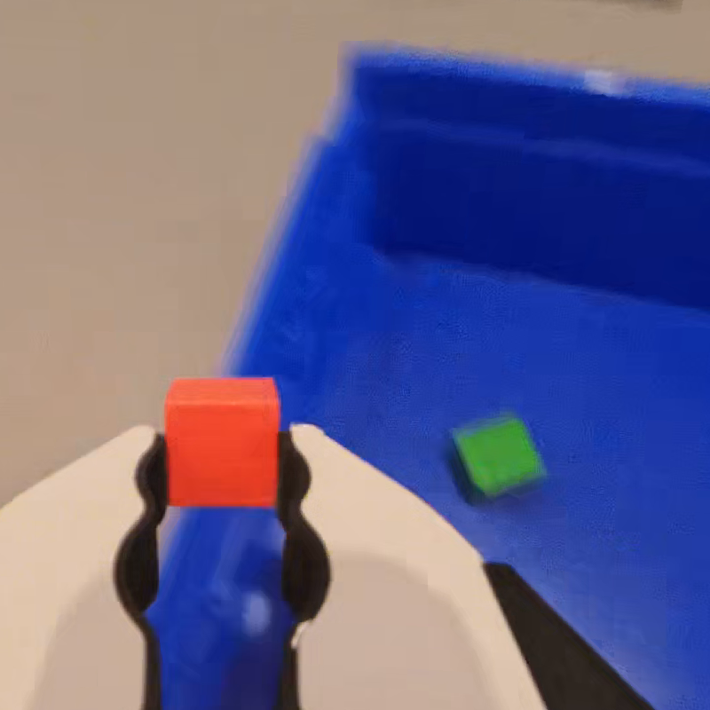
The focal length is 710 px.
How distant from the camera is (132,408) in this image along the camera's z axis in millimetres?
320

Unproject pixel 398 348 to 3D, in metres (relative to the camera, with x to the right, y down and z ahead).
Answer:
(0.015, 0.001, 0.329)

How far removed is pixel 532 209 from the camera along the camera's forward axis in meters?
0.307

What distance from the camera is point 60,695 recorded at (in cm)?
6.4

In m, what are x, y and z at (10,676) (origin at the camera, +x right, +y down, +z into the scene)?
(-0.037, 0.034, 0.066)

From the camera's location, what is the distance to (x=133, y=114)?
38.5cm

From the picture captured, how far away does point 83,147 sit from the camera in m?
0.377

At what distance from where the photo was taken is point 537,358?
328 mm

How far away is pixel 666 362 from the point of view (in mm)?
327

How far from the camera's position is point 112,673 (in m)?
0.068

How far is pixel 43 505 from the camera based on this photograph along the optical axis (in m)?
0.094
